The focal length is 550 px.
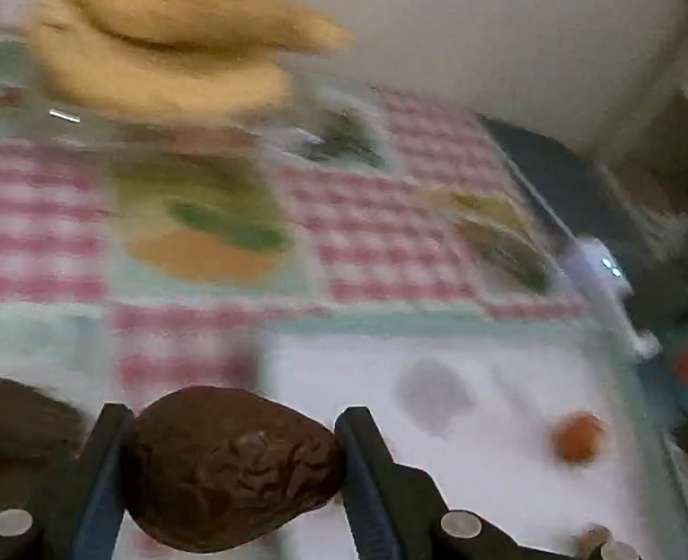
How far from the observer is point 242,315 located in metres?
0.285

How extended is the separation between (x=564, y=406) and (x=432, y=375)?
119 millimetres

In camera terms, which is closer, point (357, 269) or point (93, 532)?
point (93, 532)

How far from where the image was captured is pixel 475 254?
40.8 cm

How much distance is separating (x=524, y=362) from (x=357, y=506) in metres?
0.297

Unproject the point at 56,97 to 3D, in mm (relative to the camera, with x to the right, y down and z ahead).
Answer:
(-147, -97, 248)

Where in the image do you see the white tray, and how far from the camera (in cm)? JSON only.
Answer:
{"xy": [489, 360], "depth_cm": 35.3}

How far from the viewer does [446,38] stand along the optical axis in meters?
0.495

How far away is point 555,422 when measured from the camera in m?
0.352

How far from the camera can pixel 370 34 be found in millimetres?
467

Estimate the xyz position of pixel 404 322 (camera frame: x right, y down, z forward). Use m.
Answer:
(0.033, 0.023, 0.300)

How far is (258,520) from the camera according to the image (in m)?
0.094

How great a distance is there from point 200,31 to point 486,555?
0.312m

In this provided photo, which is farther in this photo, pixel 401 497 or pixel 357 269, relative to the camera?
pixel 357 269

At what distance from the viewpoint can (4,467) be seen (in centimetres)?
17.0

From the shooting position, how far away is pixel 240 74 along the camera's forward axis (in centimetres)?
31.0

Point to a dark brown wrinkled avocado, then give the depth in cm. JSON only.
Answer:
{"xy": [233, 472], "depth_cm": 9.1}

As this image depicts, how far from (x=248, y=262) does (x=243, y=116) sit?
86mm

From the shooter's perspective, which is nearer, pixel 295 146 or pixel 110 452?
pixel 110 452
